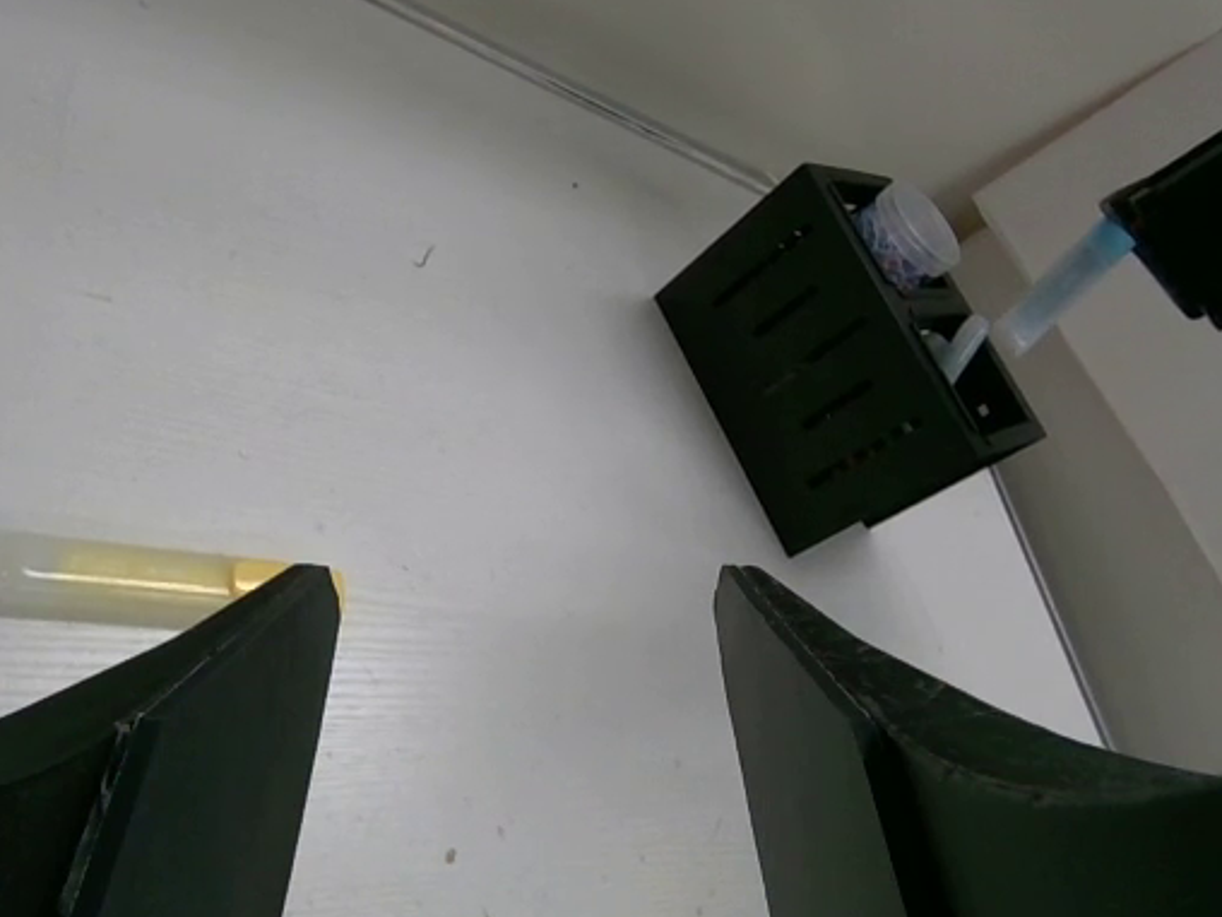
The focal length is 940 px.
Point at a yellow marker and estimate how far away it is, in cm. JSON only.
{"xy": [145, 581], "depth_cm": 31.5}
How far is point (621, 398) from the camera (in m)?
0.532
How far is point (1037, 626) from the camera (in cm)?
71.5
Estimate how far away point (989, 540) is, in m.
0.735
